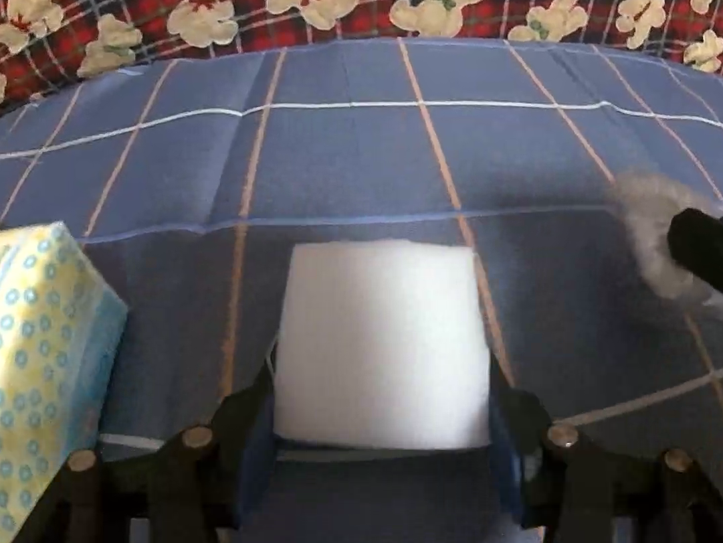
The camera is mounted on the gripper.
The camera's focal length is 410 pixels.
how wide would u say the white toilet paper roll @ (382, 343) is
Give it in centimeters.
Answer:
About 5.4 cm
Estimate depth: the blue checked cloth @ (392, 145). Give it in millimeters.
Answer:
About 200 mm
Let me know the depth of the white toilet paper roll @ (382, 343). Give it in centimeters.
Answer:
About 10.1 cm
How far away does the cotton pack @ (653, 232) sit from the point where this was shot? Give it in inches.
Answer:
About 4.4 in
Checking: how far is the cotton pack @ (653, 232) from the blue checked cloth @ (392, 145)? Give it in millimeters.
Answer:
About 130 mm
